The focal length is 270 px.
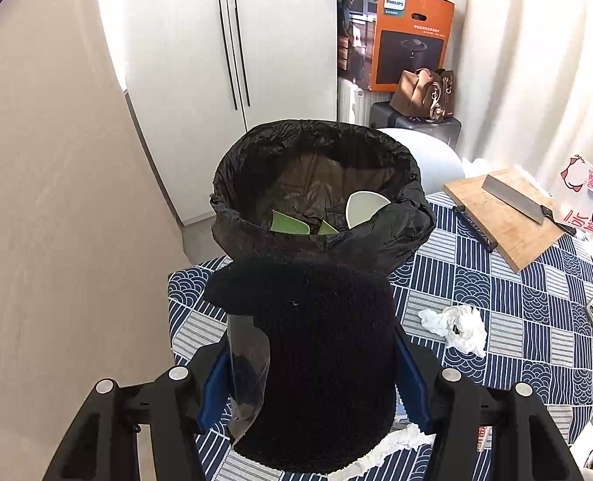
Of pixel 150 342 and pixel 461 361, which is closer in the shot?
pixel 461 361

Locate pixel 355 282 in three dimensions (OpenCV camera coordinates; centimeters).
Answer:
(2.1, 1.5, 9.1)

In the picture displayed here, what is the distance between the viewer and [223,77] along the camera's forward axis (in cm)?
102.0

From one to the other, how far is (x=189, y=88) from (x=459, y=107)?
1.256 m

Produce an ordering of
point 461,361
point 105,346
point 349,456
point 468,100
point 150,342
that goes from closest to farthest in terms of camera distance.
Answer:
point 349,456
point 461,361
point 105,346
point 150,342
point 468,100

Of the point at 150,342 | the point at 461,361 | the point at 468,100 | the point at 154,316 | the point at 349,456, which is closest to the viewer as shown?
the point at 349,456

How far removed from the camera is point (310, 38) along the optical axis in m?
0.991

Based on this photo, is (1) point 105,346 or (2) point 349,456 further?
(1) point 105,346

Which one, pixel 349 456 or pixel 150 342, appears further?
pixel 150 342

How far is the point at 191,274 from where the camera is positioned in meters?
0.428

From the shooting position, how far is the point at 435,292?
37.4 cm

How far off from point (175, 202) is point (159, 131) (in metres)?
0.446

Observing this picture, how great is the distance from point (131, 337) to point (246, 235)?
0.531 meters

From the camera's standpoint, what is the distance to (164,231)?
111.7 centimetres

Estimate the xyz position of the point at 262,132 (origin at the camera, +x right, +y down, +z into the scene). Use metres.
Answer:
(-0.050, -0.151, 0.354)

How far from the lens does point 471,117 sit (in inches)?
37.86

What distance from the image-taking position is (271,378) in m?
0.074

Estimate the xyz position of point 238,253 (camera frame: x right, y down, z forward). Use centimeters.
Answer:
(-5.7, 1.2, 26.1)

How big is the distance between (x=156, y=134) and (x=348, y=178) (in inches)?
42.76

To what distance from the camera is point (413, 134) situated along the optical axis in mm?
577

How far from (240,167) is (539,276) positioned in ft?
1.886

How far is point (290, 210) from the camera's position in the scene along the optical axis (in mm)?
456

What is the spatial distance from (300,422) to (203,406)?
3.1 cm
